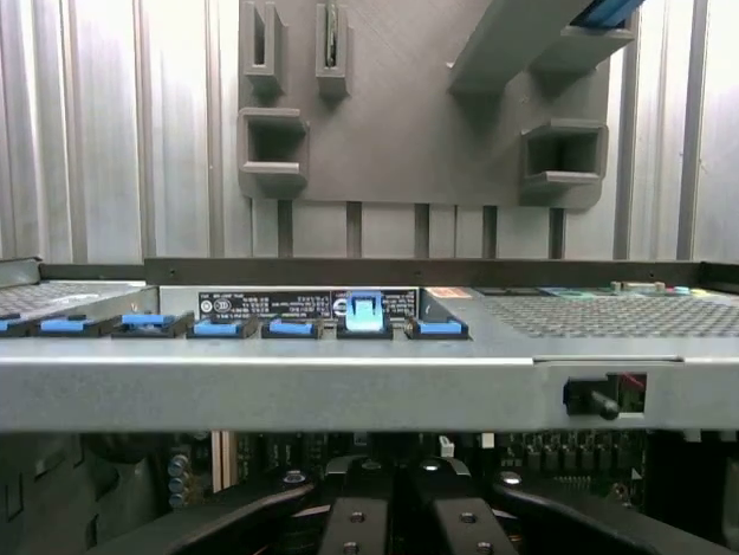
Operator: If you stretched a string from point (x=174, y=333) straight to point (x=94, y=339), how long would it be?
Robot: 2.0 cm
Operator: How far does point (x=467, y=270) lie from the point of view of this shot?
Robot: 25.9 cm
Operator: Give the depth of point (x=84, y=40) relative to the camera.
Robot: 25.8 cm
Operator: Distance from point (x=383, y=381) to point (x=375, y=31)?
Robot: 22.2 cm
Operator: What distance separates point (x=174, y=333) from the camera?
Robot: 12.6 cm
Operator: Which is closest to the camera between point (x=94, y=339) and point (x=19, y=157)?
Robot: point (x=94, y=339)
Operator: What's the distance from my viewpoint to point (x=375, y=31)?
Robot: 25.8 cm
